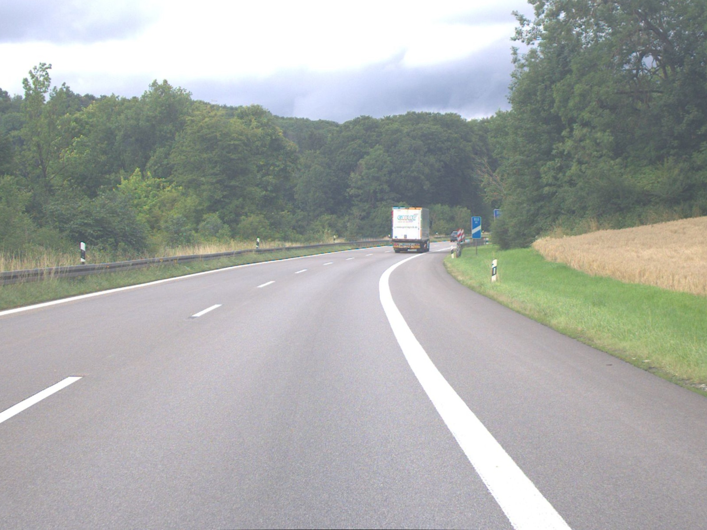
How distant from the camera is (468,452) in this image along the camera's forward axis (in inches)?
433

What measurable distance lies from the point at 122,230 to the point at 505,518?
52.3m

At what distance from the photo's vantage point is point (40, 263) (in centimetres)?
3952

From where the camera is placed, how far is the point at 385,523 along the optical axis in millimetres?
8299

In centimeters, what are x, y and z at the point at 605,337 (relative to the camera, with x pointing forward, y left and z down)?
(2306, -382, 109)

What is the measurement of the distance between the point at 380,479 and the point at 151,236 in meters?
52.8

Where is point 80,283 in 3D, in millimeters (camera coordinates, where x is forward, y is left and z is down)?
(38910, 7036, 467)

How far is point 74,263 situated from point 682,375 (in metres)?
29.4

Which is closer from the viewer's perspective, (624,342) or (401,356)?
(401,356)

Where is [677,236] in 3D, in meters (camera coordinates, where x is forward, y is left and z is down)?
(65.97, -14.09, -1.25)

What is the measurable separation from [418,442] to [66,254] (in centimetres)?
3542

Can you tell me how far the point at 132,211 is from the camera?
62346 mm

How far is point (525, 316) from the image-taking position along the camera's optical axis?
1149 inches

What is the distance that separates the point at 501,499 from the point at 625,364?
32.8 feet

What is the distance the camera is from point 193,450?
1093 cm

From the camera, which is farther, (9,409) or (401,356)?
(401,356)

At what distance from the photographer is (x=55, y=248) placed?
45510 millimetres

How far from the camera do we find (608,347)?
21401 mm

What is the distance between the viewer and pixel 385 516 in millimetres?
8360

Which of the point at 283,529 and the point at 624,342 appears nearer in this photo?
the point at 283,529

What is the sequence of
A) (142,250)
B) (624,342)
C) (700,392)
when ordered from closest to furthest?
(700,392) < (624,342) < (142,250)

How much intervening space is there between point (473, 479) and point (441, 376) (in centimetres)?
717

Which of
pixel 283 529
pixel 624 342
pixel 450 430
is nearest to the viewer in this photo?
pixel 283 529
